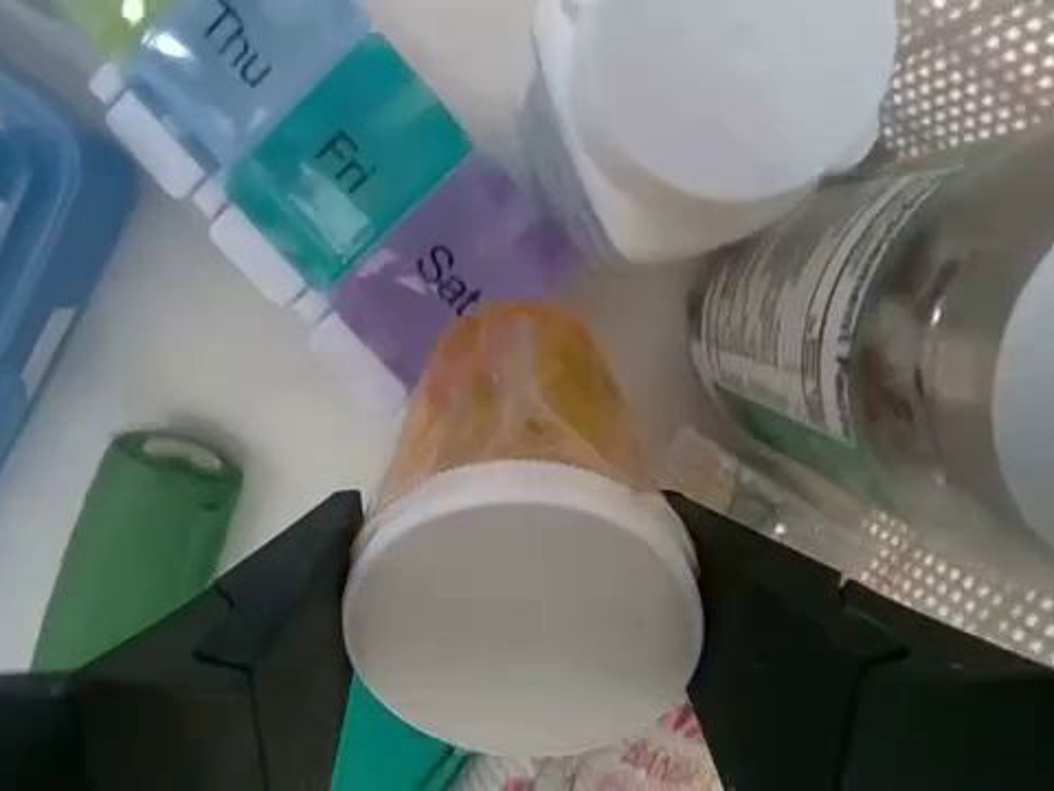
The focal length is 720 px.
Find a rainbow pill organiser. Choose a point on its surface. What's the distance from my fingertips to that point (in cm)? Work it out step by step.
Where the fingertips would meet: at (519, 522), depth ≈ 10.9 cm
Rainbow pill organiser: at (277, 117), depth ≈ 14.9 cm
Forward = object depth - fingertip depth = 14.9 - 10.9 = 4.0 cm
Right of the fingertips ≈ -4.7 cm
Down from the fingertips ≈ -7.8 cm
Total distance = √(forward² + right² + down²) = √(4.0² + (-4.7)² + (-7.8)²) = 9.9 cm
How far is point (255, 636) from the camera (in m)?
0.065
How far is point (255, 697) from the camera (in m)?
0.061
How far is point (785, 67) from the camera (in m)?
0.092
